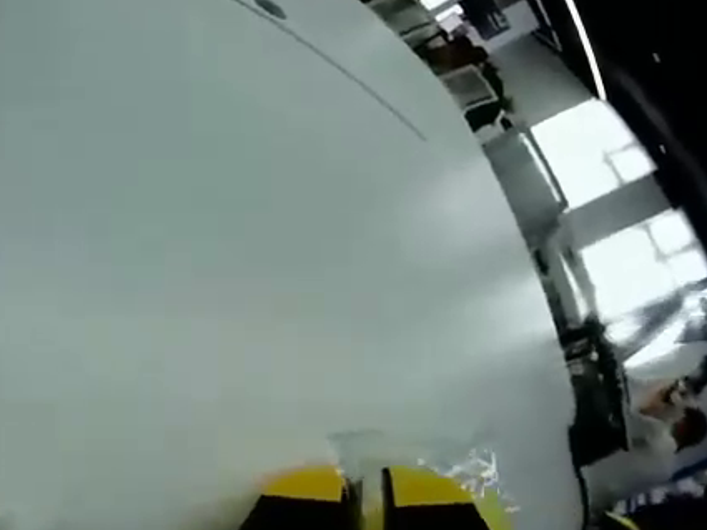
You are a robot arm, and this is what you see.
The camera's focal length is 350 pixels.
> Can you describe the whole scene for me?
A wide, pale, smooth surface with a curved edge fills most of the view, with yellow and black gripper fingers at the bottom. Beyond the edge on the right is a tilted view of a room with bright windows, dark furniture or equipment, and what looks like a person at the lower right.
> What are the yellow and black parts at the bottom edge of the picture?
They are the fingers of the gripper.
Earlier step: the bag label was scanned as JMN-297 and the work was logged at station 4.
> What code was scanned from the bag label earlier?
JMN-297
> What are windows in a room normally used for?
Letting in daylight and air.
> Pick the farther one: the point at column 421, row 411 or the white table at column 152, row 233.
point at column 421, row 411
